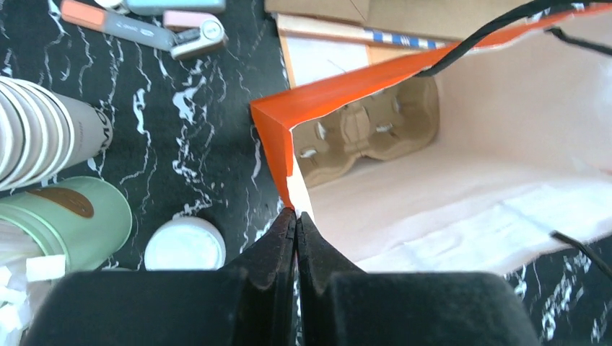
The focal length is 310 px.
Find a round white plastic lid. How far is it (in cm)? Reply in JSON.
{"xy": [185, 246], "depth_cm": 37.6}
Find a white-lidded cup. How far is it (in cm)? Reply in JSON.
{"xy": [26, 154], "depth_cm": 21.7}
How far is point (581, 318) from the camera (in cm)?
51.4
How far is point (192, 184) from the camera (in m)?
0.395
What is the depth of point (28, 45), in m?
0.346
